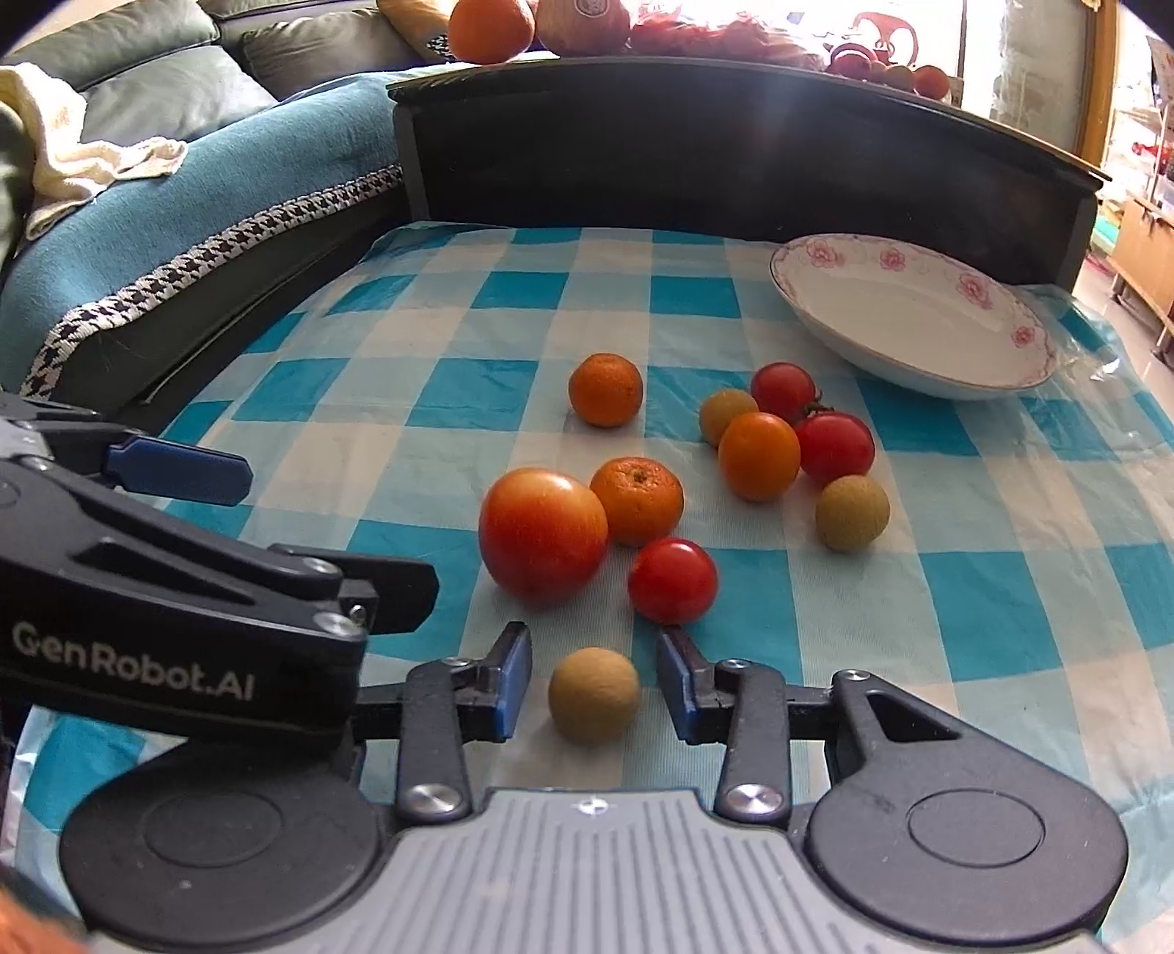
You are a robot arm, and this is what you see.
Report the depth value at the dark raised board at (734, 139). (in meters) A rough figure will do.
About 0.32 meters

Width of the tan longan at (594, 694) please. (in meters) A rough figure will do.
About 0.02 meters

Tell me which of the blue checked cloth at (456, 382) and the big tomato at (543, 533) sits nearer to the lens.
The big tomato

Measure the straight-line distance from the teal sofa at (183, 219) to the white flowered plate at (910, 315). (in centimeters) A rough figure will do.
About 50 centimeters

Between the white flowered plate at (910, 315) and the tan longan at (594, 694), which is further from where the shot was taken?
The white flowered plate

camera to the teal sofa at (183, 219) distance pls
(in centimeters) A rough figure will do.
About 27 centimeters

